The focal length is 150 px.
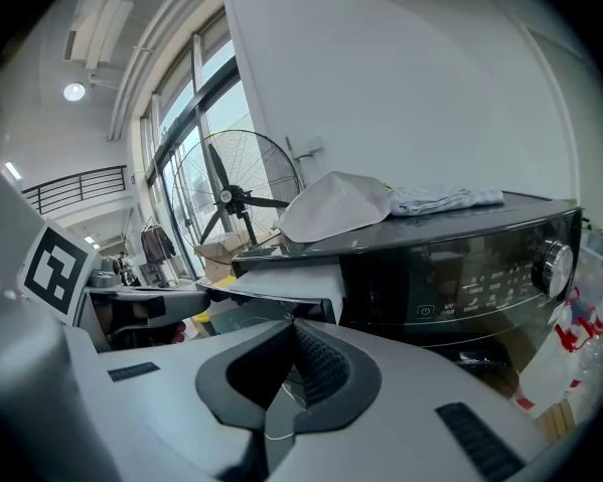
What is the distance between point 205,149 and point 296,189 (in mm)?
1539

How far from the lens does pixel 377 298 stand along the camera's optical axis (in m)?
0.144

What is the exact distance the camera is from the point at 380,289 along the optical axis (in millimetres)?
141

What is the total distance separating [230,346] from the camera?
6.5 cm

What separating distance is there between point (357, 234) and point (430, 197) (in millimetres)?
135

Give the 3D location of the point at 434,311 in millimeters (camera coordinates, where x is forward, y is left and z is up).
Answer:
(118, -137, -71)

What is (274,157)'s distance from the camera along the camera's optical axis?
2.552 feet

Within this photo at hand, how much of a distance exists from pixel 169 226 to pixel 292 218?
3.355 m

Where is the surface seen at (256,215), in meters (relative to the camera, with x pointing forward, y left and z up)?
(1.057, 0.324, 0.181)

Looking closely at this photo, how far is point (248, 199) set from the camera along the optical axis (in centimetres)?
78.7

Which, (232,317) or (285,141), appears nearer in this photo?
(232,317)

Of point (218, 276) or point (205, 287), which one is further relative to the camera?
point (218, 276)

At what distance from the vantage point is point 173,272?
270.8 cm

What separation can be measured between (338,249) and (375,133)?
827 millimetres

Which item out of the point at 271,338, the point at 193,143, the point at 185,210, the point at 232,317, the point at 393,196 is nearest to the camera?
the point at 271,338

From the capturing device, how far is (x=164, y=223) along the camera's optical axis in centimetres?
246.7

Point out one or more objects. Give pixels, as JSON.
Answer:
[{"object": "control panel", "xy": [482, 276]}, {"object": "drawer", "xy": [281, 280]}]

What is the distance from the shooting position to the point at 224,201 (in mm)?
727
